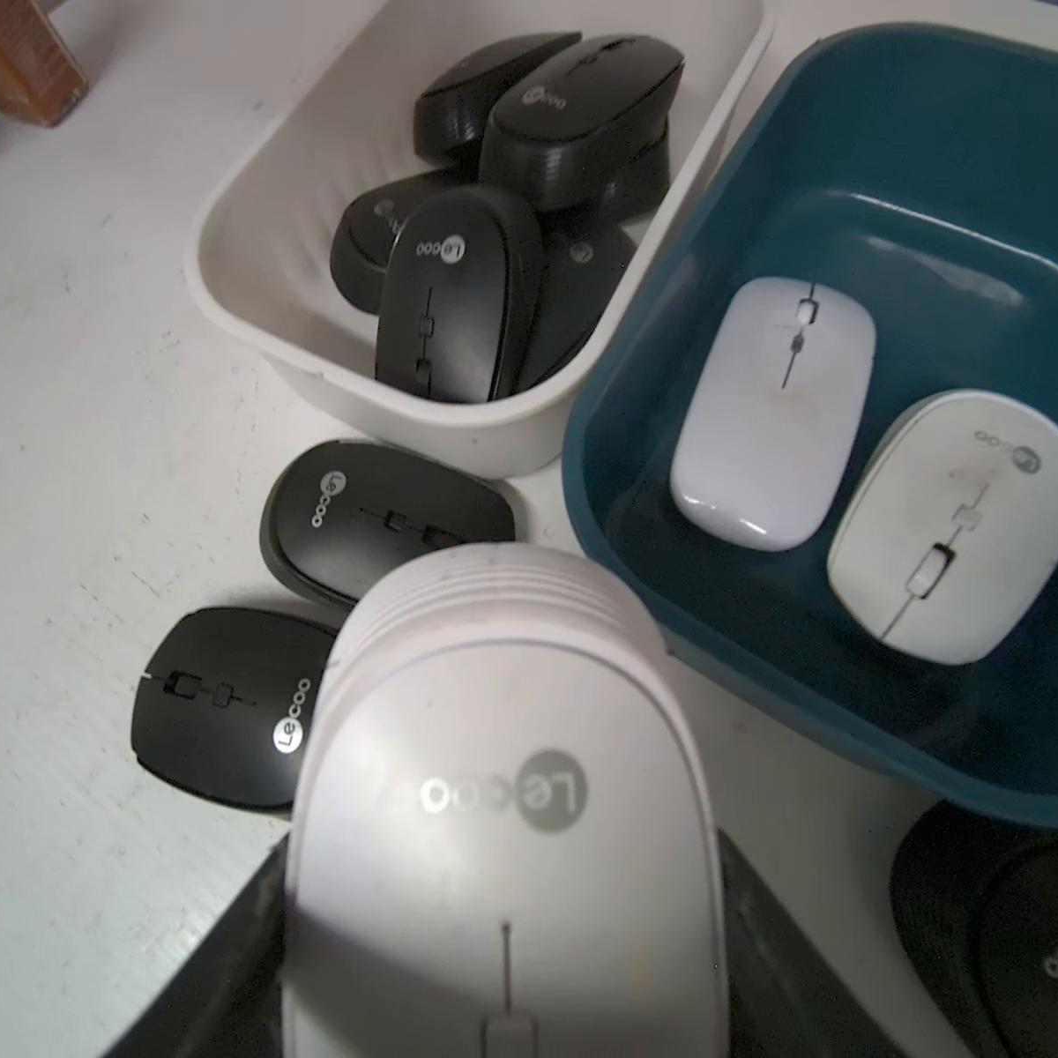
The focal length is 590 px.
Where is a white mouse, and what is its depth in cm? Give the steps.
Location: (956, 531)
Edge pixels: (895, 648), (1018, 402)
Span in pixels = sqrt((1018 - 895)**2 + (648 - 402)**2) = 275 px
Actual span ~ 8.9 cm
Distance from the camera = focal length * actual span / span in pixels = 590 * 8.9 / 275 = 19.1 cm
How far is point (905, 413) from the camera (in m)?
0.217
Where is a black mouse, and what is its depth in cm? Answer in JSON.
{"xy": [227, 692], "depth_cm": 19.4}
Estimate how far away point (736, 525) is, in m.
0.206
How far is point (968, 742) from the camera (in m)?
0.184
